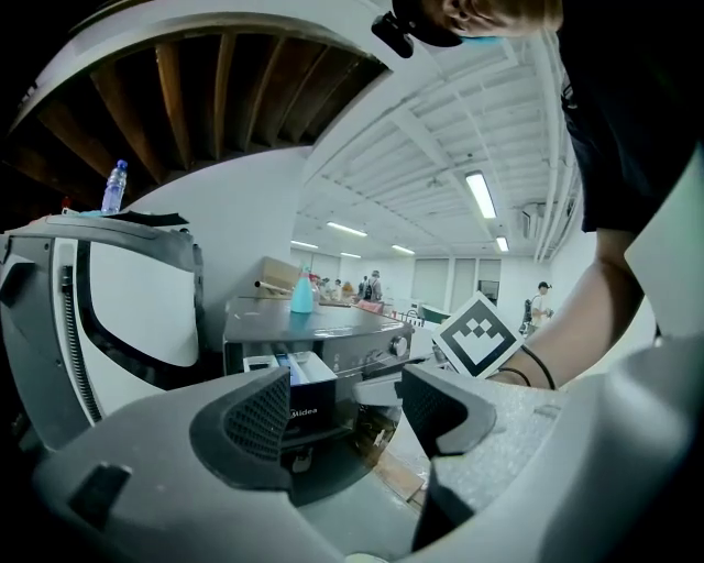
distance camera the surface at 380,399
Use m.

0.167 metres.

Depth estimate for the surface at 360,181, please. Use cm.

253.6 centimetres.

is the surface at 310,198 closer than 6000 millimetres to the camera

Yes.

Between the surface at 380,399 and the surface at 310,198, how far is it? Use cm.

370.7 centimetres.

